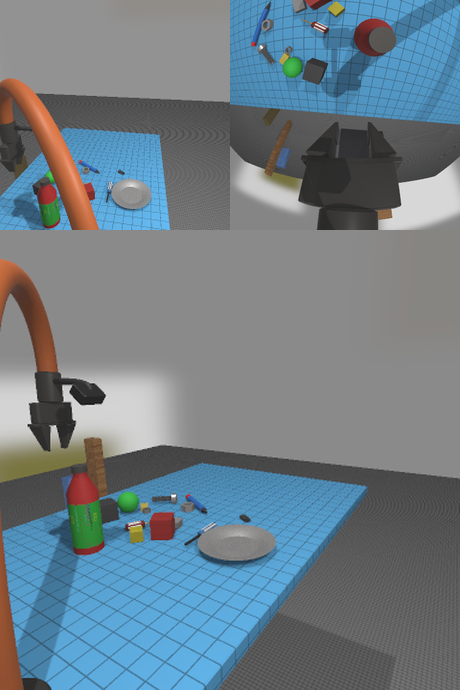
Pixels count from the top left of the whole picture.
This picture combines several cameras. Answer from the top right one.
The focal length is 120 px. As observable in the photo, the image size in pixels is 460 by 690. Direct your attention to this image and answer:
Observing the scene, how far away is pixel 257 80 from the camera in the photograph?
332 mm

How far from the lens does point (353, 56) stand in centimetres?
28.0

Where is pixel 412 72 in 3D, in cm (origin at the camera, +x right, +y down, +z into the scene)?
(19.6, -12.8, 28.8)

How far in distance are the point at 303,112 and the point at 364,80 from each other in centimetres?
148.3

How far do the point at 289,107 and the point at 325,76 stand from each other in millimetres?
189

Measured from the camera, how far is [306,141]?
2.119 meters

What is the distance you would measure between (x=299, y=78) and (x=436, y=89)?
45.3 cm

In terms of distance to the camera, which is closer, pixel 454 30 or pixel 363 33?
pixel 363 33

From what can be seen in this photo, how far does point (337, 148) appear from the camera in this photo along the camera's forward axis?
2.199 meters

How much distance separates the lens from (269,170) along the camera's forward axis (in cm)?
110.1

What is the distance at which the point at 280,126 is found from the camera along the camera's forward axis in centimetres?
189.4

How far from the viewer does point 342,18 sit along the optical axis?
21.5cm

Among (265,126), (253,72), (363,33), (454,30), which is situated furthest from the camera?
(265,126)

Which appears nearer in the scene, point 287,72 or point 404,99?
point 287,72

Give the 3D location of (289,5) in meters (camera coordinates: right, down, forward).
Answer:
(-0.157, -0.282, 0.186)

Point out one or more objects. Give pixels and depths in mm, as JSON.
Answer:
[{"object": "nut", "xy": [287, 51], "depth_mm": 269}, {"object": "screwdriver", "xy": [319, 26], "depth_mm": 217}, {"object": "bottle", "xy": [376, 38], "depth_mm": 100}, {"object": "ball", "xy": [292, 67], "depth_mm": 255}, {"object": "cube", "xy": [314, 71], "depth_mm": 265}, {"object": "block", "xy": [336, 9], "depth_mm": 182}]

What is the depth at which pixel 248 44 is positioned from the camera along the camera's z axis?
245 millimetres

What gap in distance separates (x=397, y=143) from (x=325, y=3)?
2263 mm
